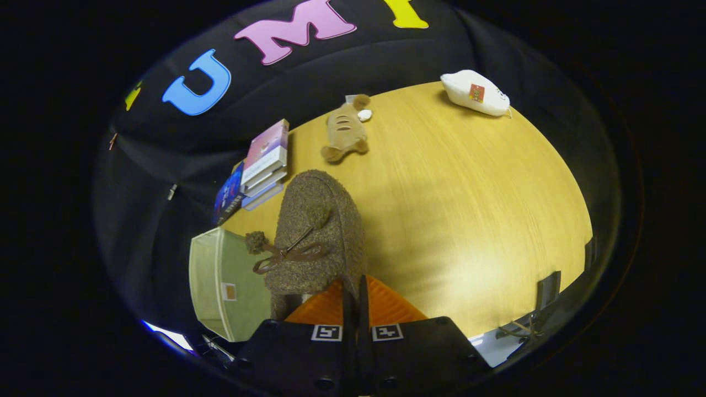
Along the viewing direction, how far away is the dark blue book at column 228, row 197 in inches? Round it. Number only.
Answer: 20
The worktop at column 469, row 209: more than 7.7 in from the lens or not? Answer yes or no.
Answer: Yes
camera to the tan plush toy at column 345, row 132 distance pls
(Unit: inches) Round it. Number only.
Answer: 16
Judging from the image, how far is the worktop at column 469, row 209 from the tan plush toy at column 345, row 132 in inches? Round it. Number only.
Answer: 13
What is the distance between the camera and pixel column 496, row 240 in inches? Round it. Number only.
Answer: 9
